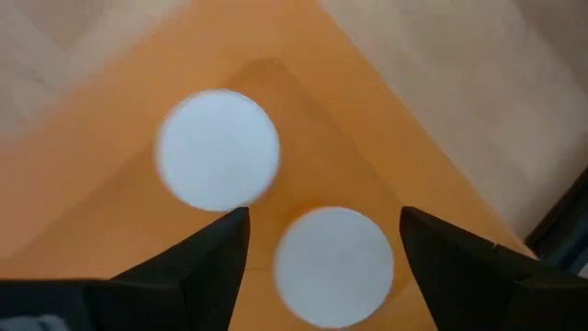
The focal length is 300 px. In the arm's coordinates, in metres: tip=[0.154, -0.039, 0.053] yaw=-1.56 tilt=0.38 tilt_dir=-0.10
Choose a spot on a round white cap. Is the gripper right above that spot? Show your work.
Round white cap: pixel (217, 153)
Where the gripper would land: (324, 216)
Gap right in the image ≈ -0.039 m
Gap up in the image ≈ 0.022 m
Image right, in the arm's axes = (cos(yaw), sin(yaw)) = (cos(-1.56), sin(-1.56)) = (0.011, -1.000)
Image up, in the arm's axes = (-sin(yaw), cos(yaw)) = (1.000, 0.011)
Move = gap right · image right + gap up · image up = -0.039 · (0.011, -1.000) + 0.022 · (1.000, 0.011) = (0.022, 0.039) m
Goal = tip + move = (0.154, -0.039) + (0.022, 0.039) = (0.176, 0.000) m
Distance to move = √(0.022² + 0.039²) = 0.045 m
Lined up (within 0.02 m)? 0.045 ≥ 0.02, so no
